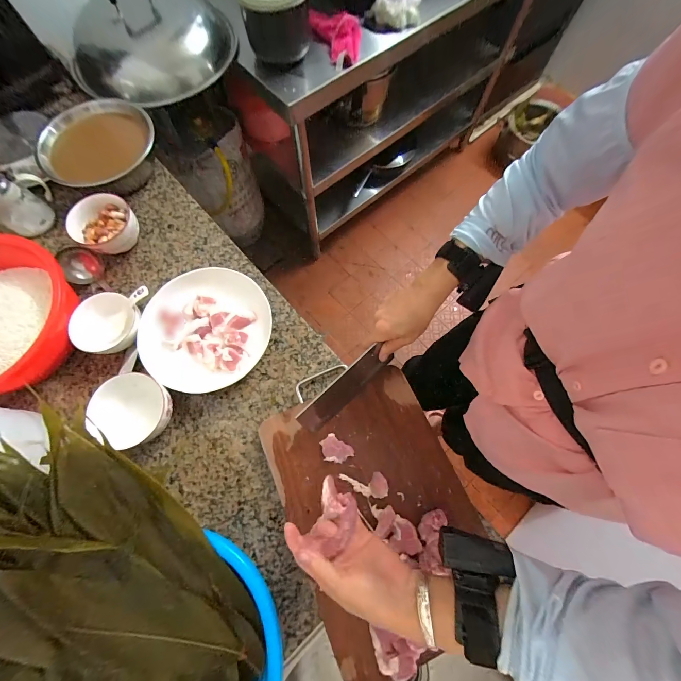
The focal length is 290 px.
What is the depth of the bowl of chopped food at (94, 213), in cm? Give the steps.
Opposite edges: (65, 224), (139, 224)
True span ≈ 14.5 cm
Span in the image = 139 − 65 = 74 px
Distance from the camera = focal length × true span ÷ span in the image = 290 × 14.5 ÷ 74 = 56.8 cm
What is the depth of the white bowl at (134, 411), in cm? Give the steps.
Opposite edges: (86, 411), (172, 411)
True span ≈ 13.6 cm
Span in the image = 172 − 86 = 86 px
Distance from the camera = focal length × true span ÷ span in the image = 290 × 13.6 ÷ 86 = 45.9 cm
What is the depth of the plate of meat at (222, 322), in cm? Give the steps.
Opposite edges: (137, 332), (271, 331)
True span ≈ 24.2 cm
Span in the image = √((271 − 137)² + (332 − 331)²) = 134 px
Distance from the camera = focal length × true span ÷ span in the image = 290 × 24.2 ÷ 134 = 52.4 cm
